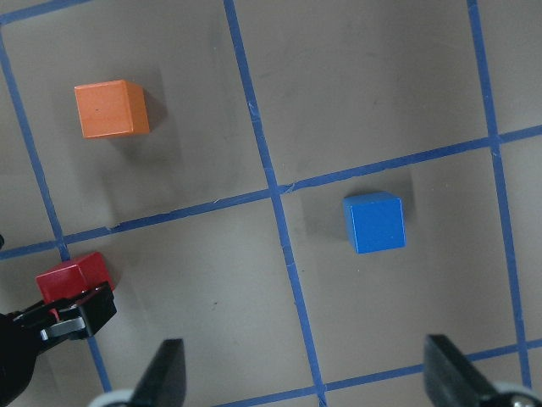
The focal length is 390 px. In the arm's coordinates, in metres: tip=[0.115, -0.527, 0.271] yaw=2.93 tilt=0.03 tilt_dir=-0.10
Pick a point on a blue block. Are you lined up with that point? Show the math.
Blue block: pixel (373, 215)
Spot straight below the gripper: (292, 232)
Gap right in the image ≈ 0.078 m
Gap up in the image ≈ 0.024 m
Image right, in the arm's axes = (cos(yaw), sin(yaw)) = (cos(2.93), sin(2.93)) = (-0.978, 0.210)
Image up, in the arm's axes = (-sin(yaw), cos(yaw)) = (-0.210, -0.978)
Move = gap right × image right + gap up × image up = 0.078 × (-0.978, 0.210) + 0.024 × (-0.210, -0.978) = (-0.081, -0.007) m
Target = tip + move = (0.115, -0.527) + (-0.081, -0.007) = (0.034, -0.534) m
Distance to move = √((-0.081)² + (-0.007)²) = 0.081 m
Lined up (within 0.02 m)? 0.081 ≥ 0.02, so no
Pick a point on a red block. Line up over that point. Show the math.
Red block: pixel (83, 273)
Spot straight below the gripper: (292, 232)
Gap right in the image ≈ -0.214 m
Gap up in the image ≈ -0.032 m
Image right, in the arm's axes = (cos(yaw), sin(yaw)) = (cos(2.93), sin(2.93)) = (-0.978, 0.210)
Image up, in the arm's axes = (-sin(yaw), cos(yaw)) = (-0.210, -0.978)
Move = gap right × image right + gap up × image up = -0.214 × (-0.978, 0.210) + (-0.032) × (-0.210, -0.978) = (0.216, -0.014) m
Target = tip + move = (0.115, -0.527) + (0.216, -0.014) = (0.331, -0.541) m
Distance to move = √(0.216² + (-0.014)²) = 0.216 m
Lined up already (within 0.02 m)? 0.216 ≥ 0.02, so no
